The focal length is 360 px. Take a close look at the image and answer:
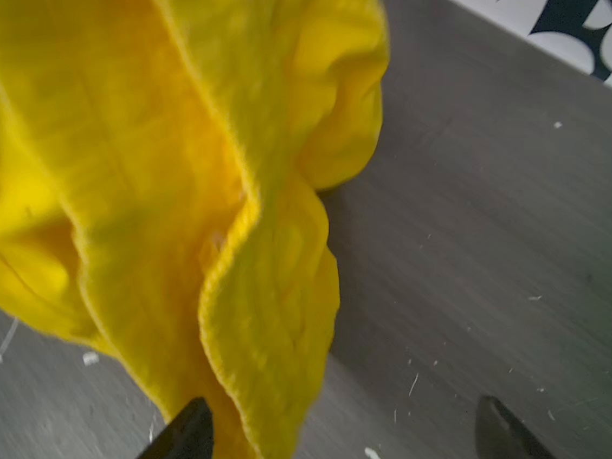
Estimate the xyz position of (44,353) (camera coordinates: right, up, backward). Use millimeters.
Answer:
(-205, -91, -322)

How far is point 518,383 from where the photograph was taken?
0.29m

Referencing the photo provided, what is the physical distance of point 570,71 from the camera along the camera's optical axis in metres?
0.43

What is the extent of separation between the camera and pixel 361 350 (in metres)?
0.30

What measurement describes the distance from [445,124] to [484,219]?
0.387ft

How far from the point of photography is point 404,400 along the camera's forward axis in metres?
0.29

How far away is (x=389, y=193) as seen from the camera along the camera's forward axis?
0.36m

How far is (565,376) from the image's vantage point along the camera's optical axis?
0.28 metres

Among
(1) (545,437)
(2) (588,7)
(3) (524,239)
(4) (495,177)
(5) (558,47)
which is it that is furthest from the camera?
(5) (558,47)

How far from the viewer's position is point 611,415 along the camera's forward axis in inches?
10.69

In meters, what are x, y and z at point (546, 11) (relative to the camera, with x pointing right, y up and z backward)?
(0.330, 0.281, -0.449)

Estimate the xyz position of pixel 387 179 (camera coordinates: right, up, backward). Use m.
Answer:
(0.086, 0.050, -0.372)

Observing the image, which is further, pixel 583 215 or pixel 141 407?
pixel 583 215

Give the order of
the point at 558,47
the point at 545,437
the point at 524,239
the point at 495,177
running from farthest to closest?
the point at 558,47, the point at 495,177, the point at 524,239, the point at 545,437

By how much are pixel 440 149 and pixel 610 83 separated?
0.29m

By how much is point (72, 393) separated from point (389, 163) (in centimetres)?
32.9

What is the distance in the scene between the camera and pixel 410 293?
0.32 m

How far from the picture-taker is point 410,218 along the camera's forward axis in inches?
13.84

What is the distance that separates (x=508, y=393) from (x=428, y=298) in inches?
3.61

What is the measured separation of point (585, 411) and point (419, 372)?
0.13m

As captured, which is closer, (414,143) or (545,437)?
(545,437)

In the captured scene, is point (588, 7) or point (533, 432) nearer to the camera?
point (533, 432)

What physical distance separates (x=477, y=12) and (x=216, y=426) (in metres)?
0.61
